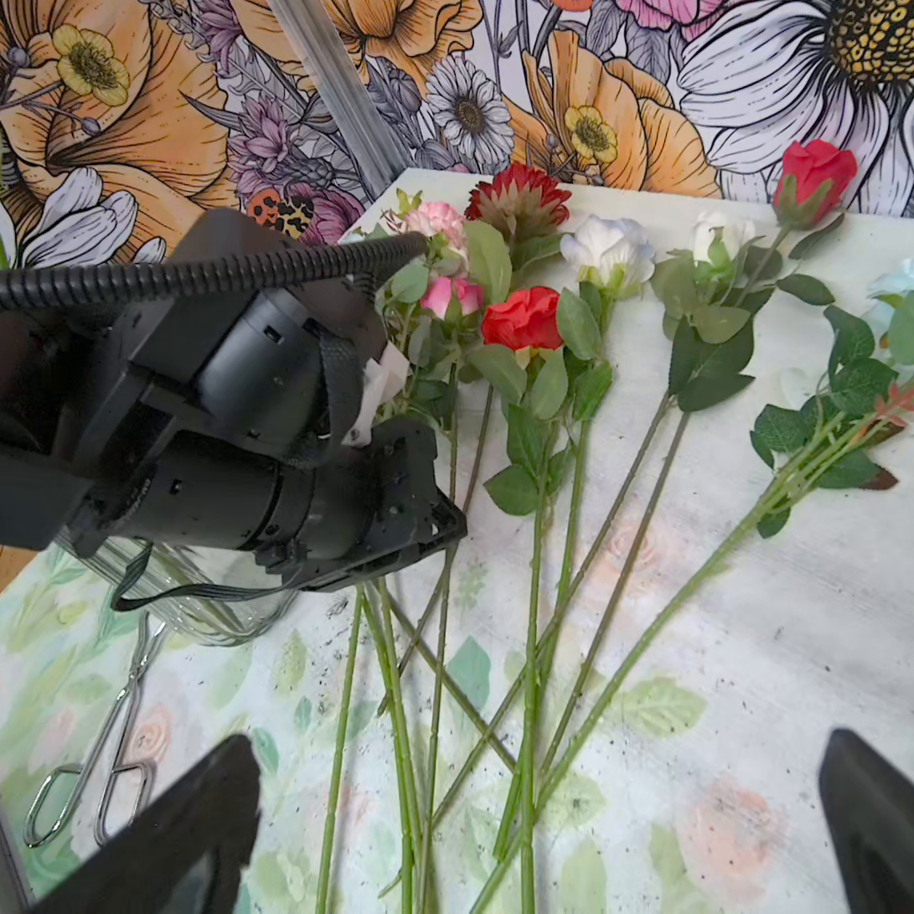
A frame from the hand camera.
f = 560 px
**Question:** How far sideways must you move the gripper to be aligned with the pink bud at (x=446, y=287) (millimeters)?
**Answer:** To be in line with the pink bud at (x=446, y=287), the fingertips should slide 82mm left.

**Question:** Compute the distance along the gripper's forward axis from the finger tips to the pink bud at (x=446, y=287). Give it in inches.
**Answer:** The approach depth from the fingertips to the pink bud at (x=446, y=287) is about 17.0in.

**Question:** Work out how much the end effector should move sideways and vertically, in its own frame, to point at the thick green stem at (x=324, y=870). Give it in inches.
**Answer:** To center the thick green stem at (x=324, y=870) on the tool axis, the gripper moves 4.7in left and 10.1in down.

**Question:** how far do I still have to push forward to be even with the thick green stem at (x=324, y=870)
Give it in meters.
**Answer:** The approach-axis offset between the TCP and the thick green stem at (x=324, y=870) is 0.116m.

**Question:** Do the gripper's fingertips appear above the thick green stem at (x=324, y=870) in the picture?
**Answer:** Yes.

